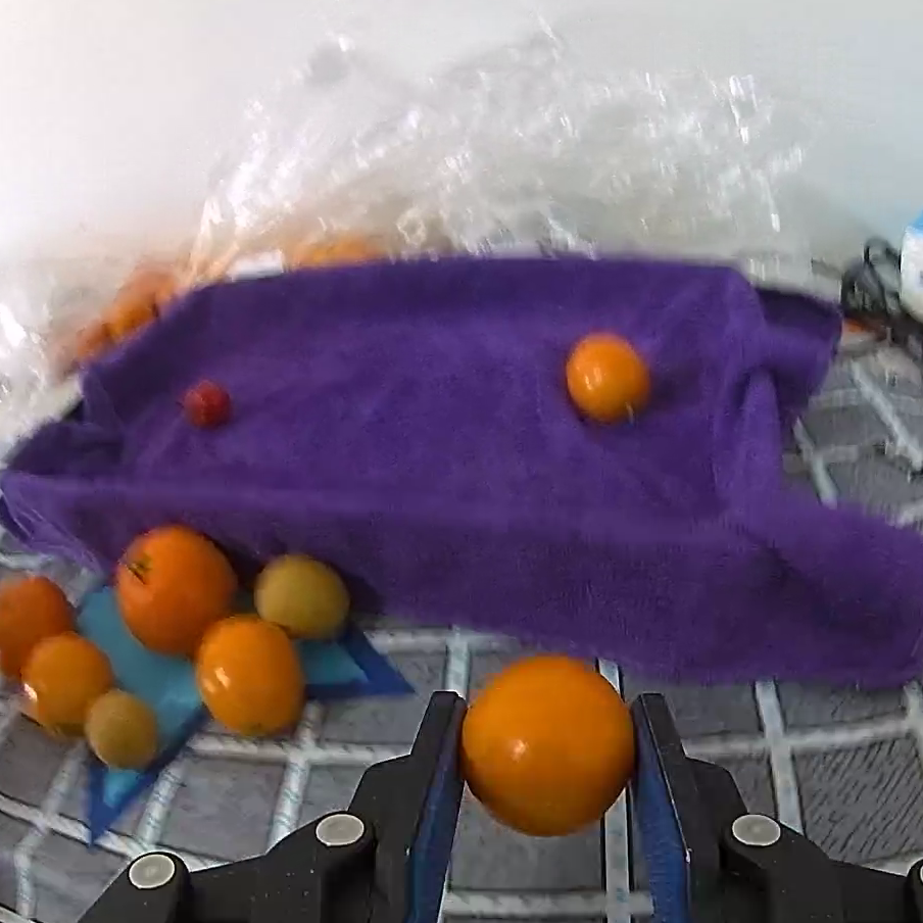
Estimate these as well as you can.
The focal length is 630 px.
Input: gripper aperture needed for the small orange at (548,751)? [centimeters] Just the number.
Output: 2.9
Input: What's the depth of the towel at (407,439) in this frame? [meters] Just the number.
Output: 0.244
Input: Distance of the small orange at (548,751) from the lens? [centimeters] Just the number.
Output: 9.5
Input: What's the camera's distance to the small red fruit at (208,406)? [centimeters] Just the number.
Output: 26.0
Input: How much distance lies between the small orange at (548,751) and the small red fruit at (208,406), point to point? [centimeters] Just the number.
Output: 24.9
